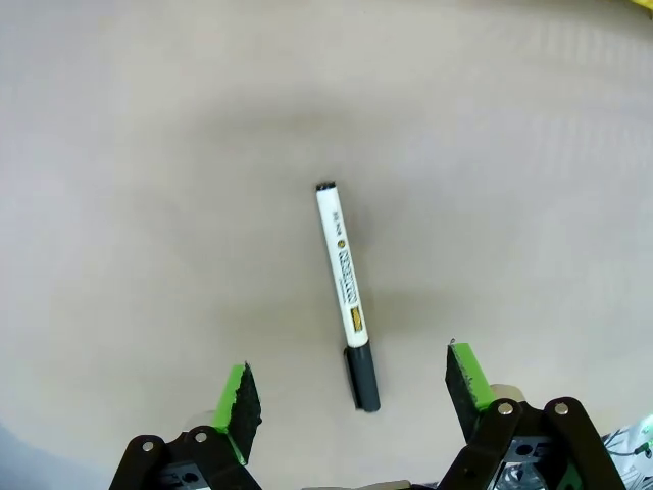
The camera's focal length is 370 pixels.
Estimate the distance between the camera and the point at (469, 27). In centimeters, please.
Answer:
15.5
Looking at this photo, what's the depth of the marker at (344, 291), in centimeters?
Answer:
19.2
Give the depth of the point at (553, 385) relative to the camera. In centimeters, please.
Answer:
22.0
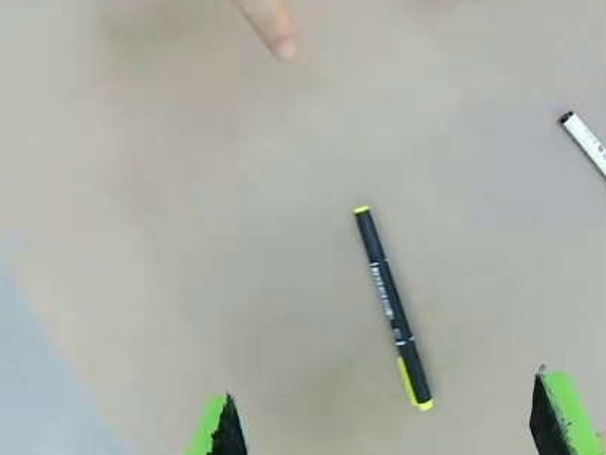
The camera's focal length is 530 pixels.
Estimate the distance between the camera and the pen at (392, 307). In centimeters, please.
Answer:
31.5
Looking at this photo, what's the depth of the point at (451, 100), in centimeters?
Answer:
30.8
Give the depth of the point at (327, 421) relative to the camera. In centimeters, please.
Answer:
33.4
